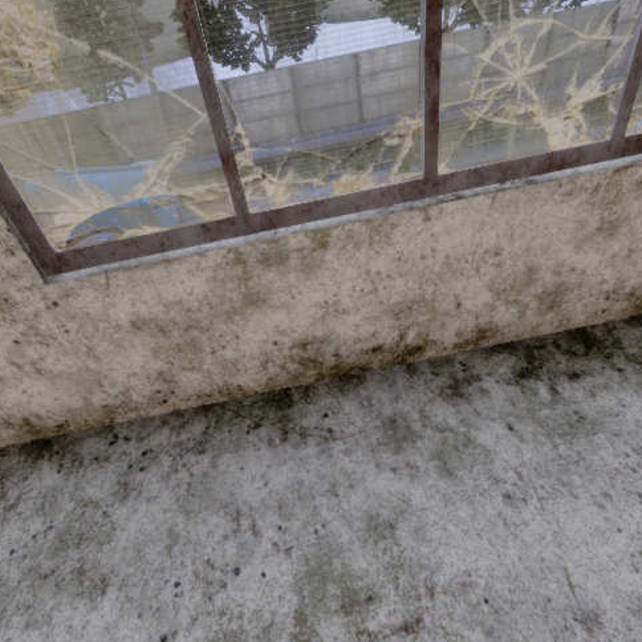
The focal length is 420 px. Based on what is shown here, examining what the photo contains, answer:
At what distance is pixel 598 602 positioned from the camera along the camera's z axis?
4.08 feet

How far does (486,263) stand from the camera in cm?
184

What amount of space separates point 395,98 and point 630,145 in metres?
21.0

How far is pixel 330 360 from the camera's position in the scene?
2037 millimetres

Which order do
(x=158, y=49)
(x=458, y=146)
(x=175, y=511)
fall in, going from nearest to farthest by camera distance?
(x=175, y=511) < (x=458, y=146) < (x=158, y=49)

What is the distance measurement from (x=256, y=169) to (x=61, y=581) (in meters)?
20.3

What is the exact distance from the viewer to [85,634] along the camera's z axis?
1343mm

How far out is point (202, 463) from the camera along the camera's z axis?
1.81 metres

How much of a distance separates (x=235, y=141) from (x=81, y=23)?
421 inches

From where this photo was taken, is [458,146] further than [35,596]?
Yes

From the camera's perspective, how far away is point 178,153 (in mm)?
19943

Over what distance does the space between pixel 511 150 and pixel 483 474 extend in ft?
61.0

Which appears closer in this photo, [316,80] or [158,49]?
[316,80]

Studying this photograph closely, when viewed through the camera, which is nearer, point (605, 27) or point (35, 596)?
point (35, 596)

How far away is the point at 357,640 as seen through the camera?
4.08 feet

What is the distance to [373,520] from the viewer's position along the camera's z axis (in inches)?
59.9

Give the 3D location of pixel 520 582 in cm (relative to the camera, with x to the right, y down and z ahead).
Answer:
(61, 81, 131)

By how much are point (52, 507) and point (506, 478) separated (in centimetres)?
184

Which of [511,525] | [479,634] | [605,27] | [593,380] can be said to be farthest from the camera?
[605,27]

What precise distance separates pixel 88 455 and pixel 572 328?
7.94ft

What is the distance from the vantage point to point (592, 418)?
68.3 inches

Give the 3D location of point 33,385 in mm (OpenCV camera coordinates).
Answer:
(-1289, 289, 1859)

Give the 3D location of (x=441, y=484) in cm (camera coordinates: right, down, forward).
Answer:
(45, 62, 160)
